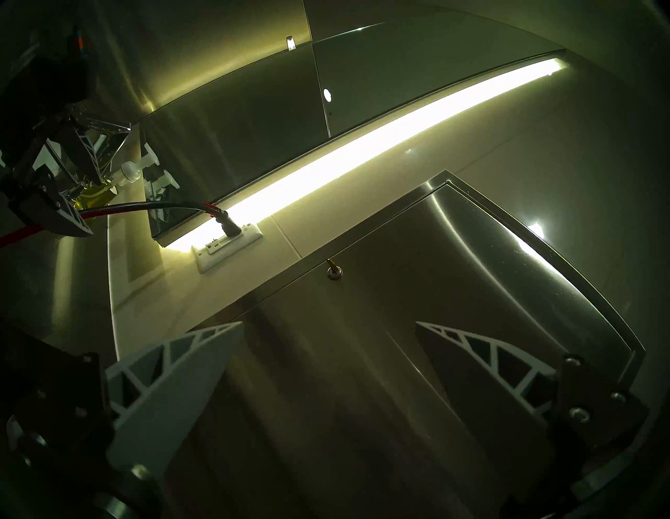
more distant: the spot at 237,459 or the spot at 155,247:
The spot at 155,247.
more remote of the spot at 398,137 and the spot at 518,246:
The spot at 398,137.
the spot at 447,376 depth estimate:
3.5 inches.
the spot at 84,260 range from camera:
15.5 inches.
